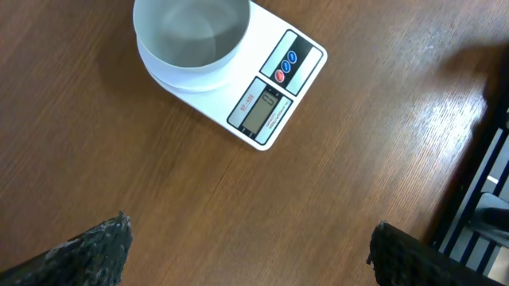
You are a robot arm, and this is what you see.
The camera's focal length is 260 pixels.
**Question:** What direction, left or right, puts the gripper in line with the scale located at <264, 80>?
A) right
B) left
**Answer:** A

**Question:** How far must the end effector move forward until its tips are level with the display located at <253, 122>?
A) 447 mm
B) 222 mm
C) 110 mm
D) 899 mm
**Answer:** B

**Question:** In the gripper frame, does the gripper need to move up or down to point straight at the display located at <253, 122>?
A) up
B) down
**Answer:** B

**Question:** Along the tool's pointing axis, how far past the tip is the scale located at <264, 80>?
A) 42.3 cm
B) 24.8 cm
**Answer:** B

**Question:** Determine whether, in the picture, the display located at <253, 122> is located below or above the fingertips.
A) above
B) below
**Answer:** A

